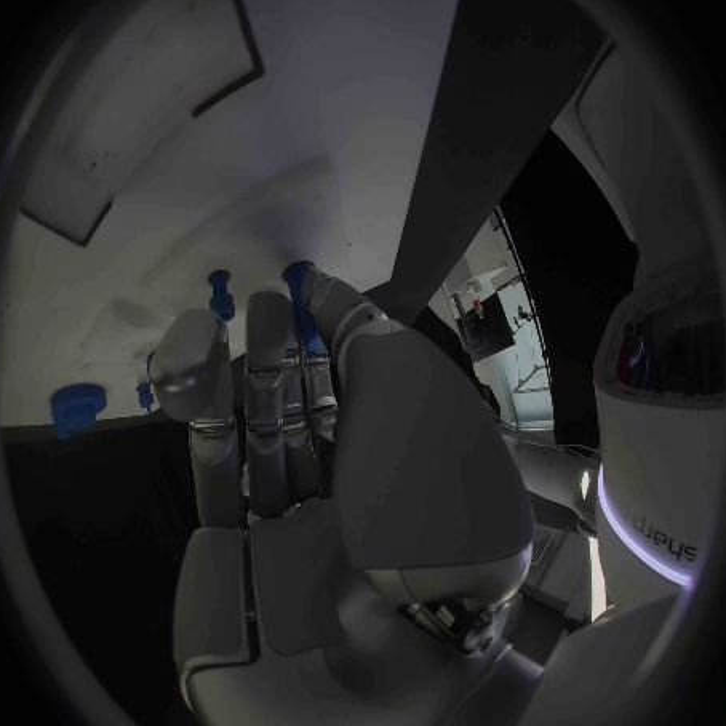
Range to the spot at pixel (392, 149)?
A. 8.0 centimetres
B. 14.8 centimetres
A.
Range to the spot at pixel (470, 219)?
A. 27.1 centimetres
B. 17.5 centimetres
B.
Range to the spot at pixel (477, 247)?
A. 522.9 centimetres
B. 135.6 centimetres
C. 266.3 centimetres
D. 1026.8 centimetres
B.
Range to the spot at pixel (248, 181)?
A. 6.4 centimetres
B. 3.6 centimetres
A.
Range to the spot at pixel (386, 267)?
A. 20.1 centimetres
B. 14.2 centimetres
A.
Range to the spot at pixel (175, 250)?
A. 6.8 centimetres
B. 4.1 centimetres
A.
